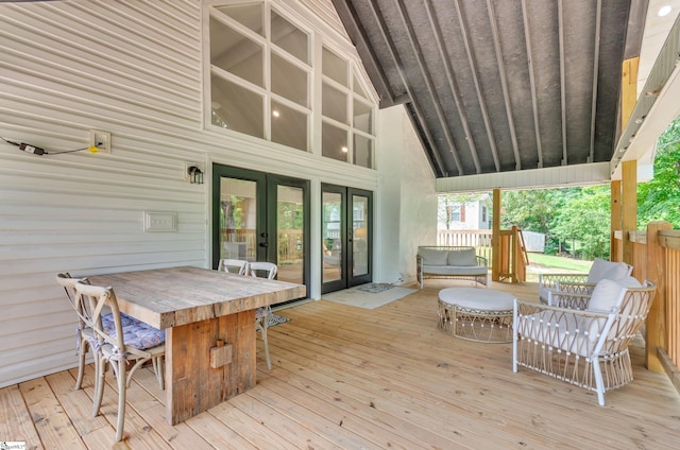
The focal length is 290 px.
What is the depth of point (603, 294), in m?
2.249
